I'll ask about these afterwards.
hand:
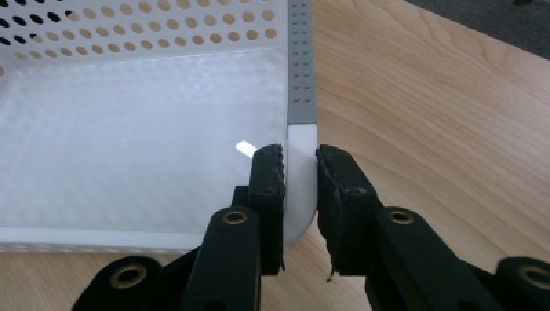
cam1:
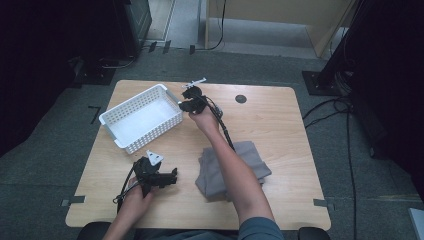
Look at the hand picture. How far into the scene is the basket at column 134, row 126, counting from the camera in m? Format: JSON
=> {"value_m": 0.217}
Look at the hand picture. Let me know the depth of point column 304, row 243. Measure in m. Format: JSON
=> {"value_m": 0.167}
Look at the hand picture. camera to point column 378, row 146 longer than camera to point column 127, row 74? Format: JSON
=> {"value": false}
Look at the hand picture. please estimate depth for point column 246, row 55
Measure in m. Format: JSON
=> {"value_m": 0.229}
